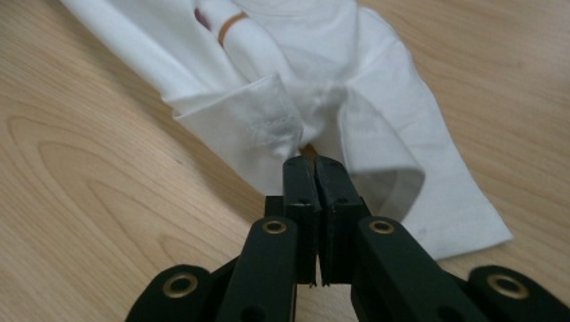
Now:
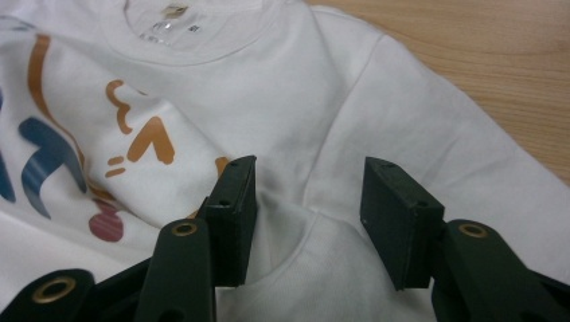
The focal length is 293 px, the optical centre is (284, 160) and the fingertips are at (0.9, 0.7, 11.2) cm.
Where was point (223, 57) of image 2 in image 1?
[284, 16]
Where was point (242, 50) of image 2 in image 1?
[299, 17]
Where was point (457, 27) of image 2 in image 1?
[456, 35]
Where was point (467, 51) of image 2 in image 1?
[458, 51]
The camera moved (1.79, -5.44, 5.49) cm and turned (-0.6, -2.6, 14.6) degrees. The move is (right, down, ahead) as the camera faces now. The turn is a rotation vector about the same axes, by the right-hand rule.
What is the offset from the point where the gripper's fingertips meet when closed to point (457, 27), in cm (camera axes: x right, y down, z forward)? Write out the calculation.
In image 1: (456, 35)
Lens distortion: small
With the camera's turn undone = (456, 35) rotated by (0.6, 2.6, -14.6) degrees = (436, -14)
Disparity in y = -14 - 27 = -41 px
Pixels from centre = -14 - 160 = -174 px
Depth = (focal length × move down - pixels from centre × move ahead) / disparity = (293 × (-5.44) - (-174) × 5.49) / (-41) = (-1593.92 - (-955.26)) / (-41) = -638.66 / (-41) = 15.6 cm
Right of the camera ≈ 9.4 cm
Down from the camera ≈ -7.1 cm
From the fingertips = (right, down, depth) - fingertips = (9.4, -7.1, 15.6) - (0.9, 0.7, 11.2) = (8.5, -7.8, 4.4) cm
Would the fingertips close on that exact spot? no
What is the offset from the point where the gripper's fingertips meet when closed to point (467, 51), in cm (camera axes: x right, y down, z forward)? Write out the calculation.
In image 1: (458, 51)
Lens distortion: small
With the camera's turn undone = (458, 51) rotated by (0.6, 2.6, -14.6) degrees = (442, 1)
Disparity in y = 1 - 51 = -50 px
Pixels from centre = 1 - 160 = -159 px
Depth = (focal length × move down - pixels from centre × move ahead) / disparity = (293 × (-5.44) - (-159) × 5.49) / (-50) = (-1593.92 - (-872.91)) / (-50) = -721.01 / (-50) = 14.4 cm
Right of the camera = (x - centre x) × depth / focal length = (467 - 284) × 14.4 / 293 = 9.0 cm
Down from the camera = (y - centre y) × depth / focal length = (51 - 160) × 14.4 / 293 = -5.4 cm
From the fingertips = (right, down, depth) - fingertips = (9.0, -5.4, 14.4) - (0.9, 0.7, 11.2) = (8.1, -6.1, 3.2) cm
Would the fingertips close on that exact spot? no
